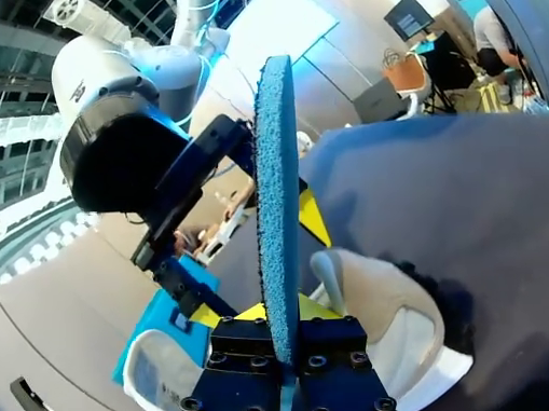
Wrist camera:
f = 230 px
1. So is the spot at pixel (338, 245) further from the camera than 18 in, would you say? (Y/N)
N
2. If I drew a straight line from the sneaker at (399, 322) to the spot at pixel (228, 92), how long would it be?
88.9 in
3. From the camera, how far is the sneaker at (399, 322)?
3.0 in
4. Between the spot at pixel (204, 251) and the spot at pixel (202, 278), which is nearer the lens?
the spot at pixel (202, 278)
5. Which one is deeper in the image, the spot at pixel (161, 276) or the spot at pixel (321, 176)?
the spot at pixel (321, 176)
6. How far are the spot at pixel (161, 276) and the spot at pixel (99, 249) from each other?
96.9 in
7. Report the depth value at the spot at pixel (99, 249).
72.3 in
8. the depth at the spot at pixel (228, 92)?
77.3 in
